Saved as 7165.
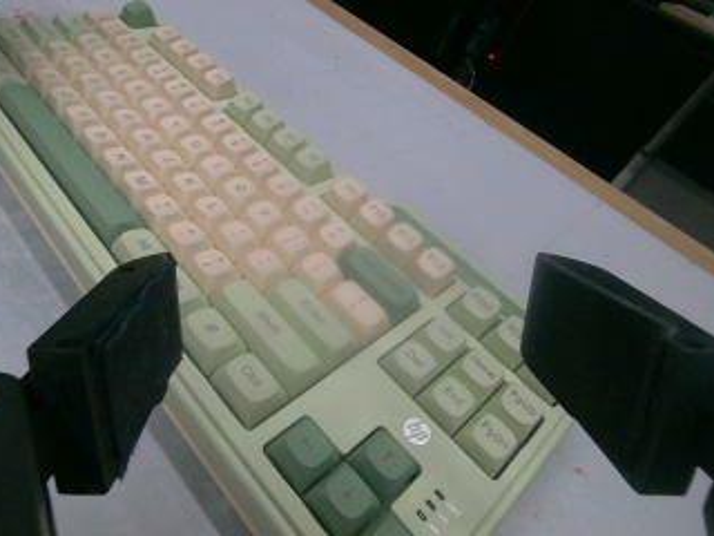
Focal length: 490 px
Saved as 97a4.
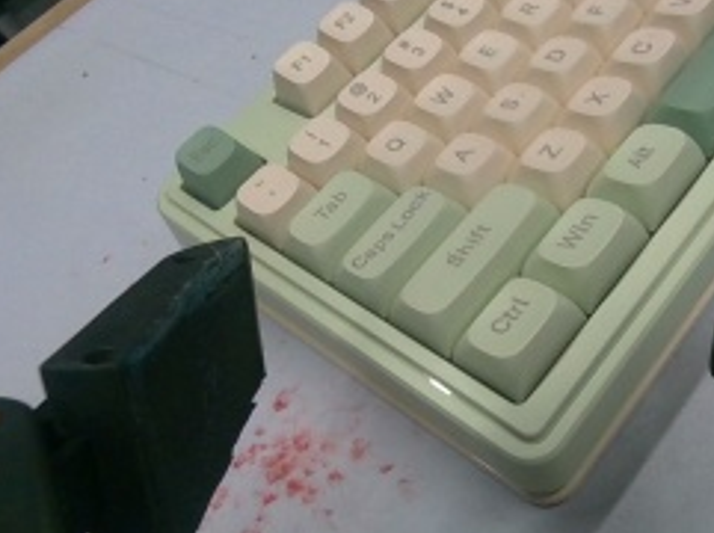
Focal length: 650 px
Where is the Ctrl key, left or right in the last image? Right.
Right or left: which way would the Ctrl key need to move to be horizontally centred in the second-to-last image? Right.
